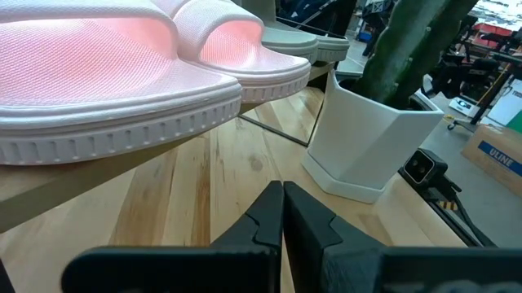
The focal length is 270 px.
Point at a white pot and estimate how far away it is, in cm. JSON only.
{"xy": [370, 134], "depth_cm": 29.7}
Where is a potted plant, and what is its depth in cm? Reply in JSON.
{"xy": [379, 118], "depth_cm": 28.5}
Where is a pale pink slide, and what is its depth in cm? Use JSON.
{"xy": [84, 80], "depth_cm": 9.7}
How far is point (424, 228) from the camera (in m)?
0.344
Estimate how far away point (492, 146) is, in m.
2.161
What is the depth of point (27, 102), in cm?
7.8
